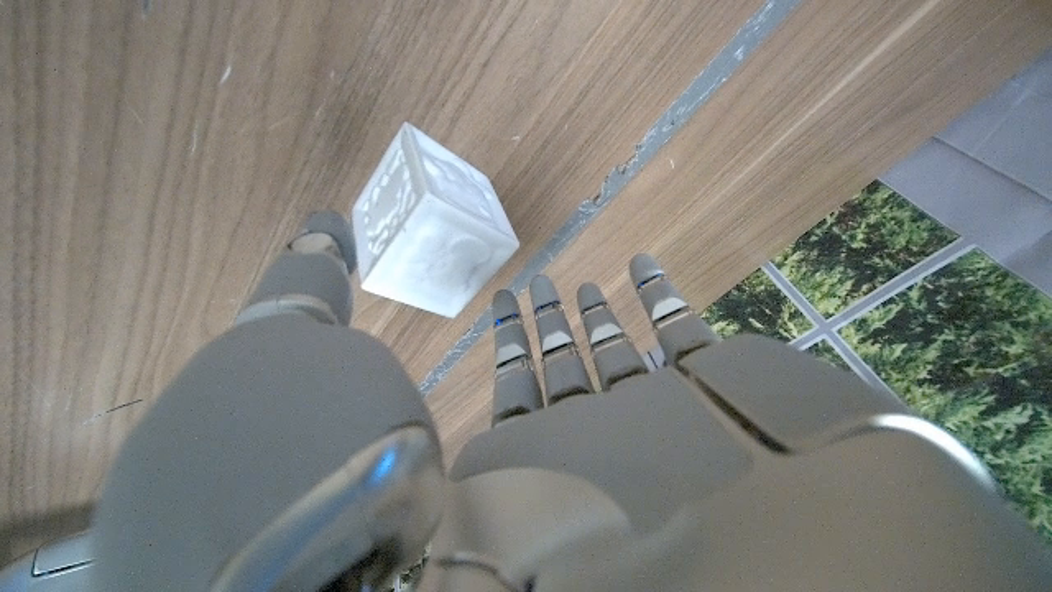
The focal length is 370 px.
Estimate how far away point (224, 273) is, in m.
0.193
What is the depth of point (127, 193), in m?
0.152
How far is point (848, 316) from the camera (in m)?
0.348
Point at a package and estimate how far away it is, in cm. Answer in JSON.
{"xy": [431, 222], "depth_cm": 15.0}
